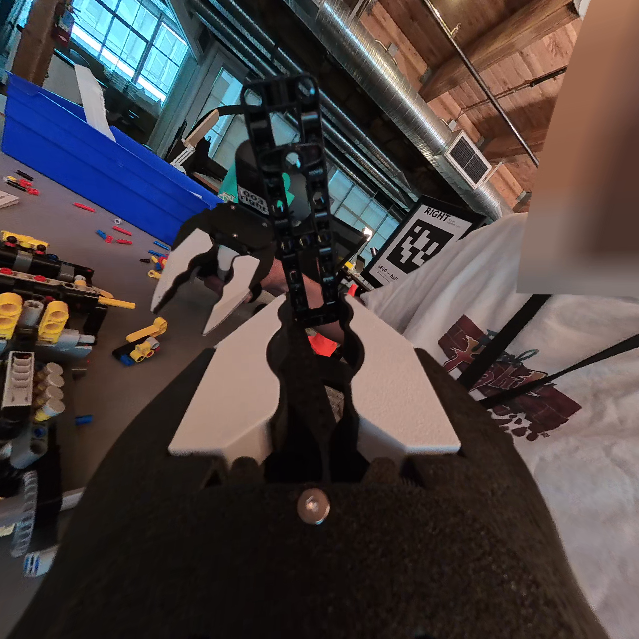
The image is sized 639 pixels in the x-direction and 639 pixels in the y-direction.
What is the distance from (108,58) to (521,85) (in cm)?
634.9

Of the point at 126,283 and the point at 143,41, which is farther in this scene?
the point at 143,41

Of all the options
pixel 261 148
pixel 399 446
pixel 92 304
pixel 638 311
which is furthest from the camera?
pixel 638 311

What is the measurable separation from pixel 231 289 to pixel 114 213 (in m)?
0.336

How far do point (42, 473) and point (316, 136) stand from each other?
0.581 feet

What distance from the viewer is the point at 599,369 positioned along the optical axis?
0.768 feet

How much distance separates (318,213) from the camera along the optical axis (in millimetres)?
106

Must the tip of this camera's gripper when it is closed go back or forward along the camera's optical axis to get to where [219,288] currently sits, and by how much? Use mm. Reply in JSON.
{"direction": "forward", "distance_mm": 184}

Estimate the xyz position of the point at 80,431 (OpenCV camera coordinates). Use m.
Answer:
(-0.137, 0.064, 0.154)

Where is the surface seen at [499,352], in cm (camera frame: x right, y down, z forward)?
(19.7, 3.6, 29.3)

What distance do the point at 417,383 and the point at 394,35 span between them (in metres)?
4.917

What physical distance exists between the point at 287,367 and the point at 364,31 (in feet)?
13.080

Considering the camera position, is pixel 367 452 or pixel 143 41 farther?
pixel 143 41

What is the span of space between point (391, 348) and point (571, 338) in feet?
0.886

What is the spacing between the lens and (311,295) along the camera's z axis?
25.9cm

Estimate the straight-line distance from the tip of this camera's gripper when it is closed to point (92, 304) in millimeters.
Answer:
166

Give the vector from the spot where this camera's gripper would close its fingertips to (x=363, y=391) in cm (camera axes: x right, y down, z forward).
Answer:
(1.3, 3.5, -7.4)

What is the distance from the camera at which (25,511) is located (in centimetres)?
9.8

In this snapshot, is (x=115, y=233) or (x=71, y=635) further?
(x=115, y=233)

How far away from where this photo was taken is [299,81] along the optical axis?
0.080 metres

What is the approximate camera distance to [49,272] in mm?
214

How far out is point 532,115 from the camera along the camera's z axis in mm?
3183

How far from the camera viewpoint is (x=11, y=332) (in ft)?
0.411

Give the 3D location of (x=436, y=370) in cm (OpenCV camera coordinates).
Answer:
(3.7, 1.6, 8.5)

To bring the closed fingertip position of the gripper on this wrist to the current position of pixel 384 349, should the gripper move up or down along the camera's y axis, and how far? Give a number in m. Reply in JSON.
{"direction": "down", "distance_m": 0.025}

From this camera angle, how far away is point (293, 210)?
0.178 meters

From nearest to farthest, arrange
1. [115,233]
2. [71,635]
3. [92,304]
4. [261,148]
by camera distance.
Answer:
[71,635], [261,148], [92,304], [115,233]
